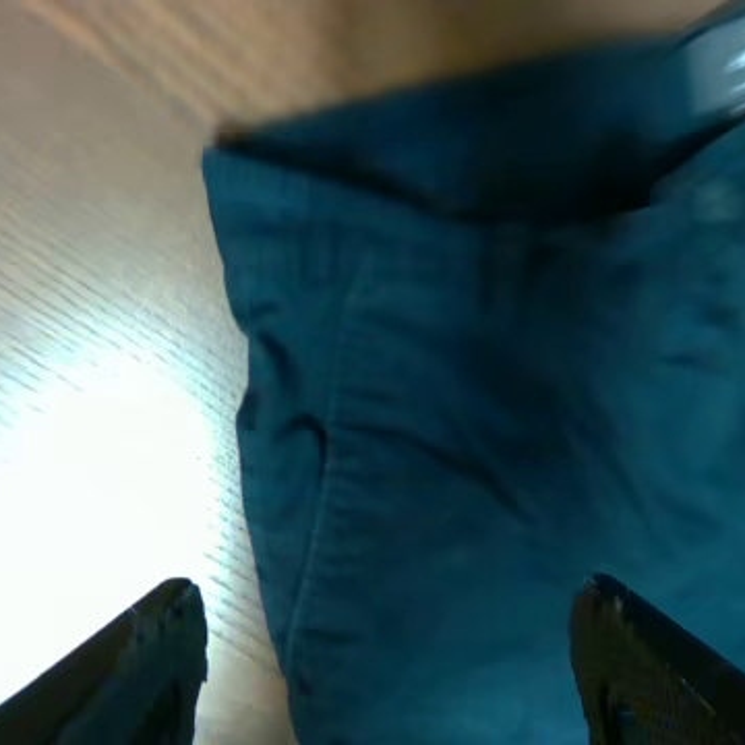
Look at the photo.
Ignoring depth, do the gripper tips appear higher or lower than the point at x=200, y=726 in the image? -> Higher.
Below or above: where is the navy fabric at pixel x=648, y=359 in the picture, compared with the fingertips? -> Above.
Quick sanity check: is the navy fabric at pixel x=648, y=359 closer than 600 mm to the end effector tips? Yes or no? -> Yes.
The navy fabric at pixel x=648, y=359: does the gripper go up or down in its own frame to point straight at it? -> Down.
